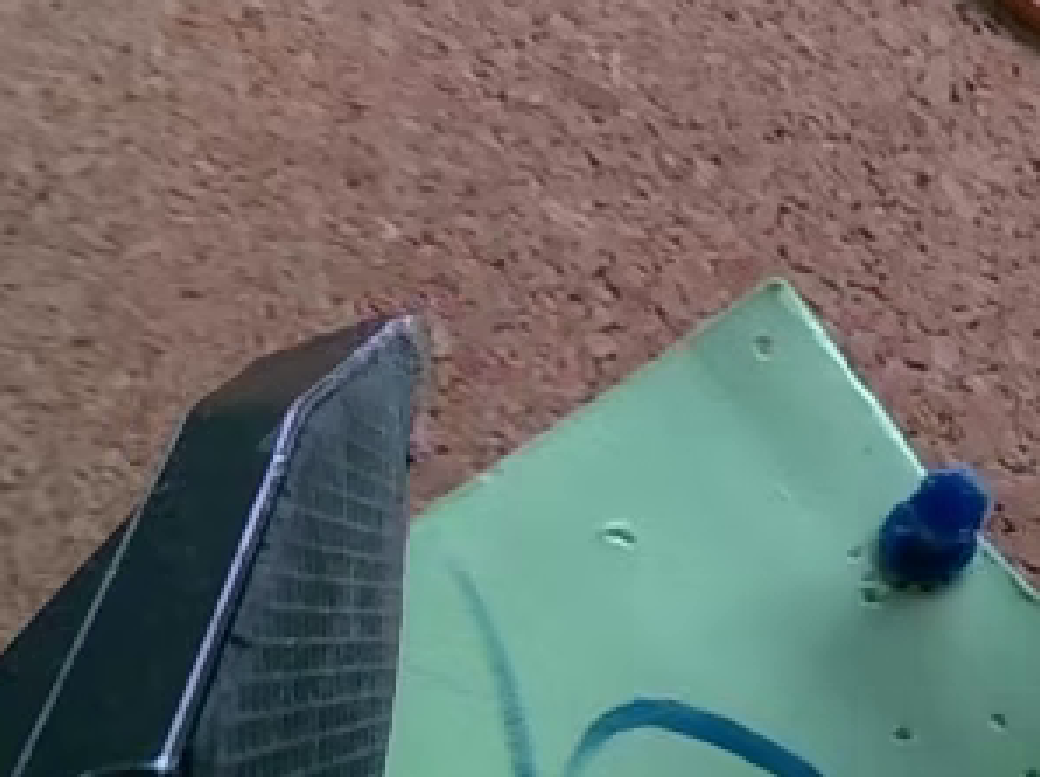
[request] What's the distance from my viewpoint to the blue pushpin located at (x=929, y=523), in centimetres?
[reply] 10.7 centimetres
